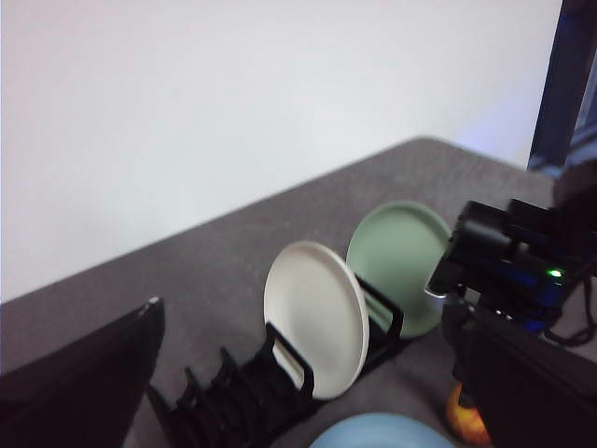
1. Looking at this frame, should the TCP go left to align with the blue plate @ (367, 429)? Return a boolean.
false
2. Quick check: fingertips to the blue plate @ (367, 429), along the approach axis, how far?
281 mm
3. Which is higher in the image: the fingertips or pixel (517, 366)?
the fingertips
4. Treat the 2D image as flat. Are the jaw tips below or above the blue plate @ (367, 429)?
above
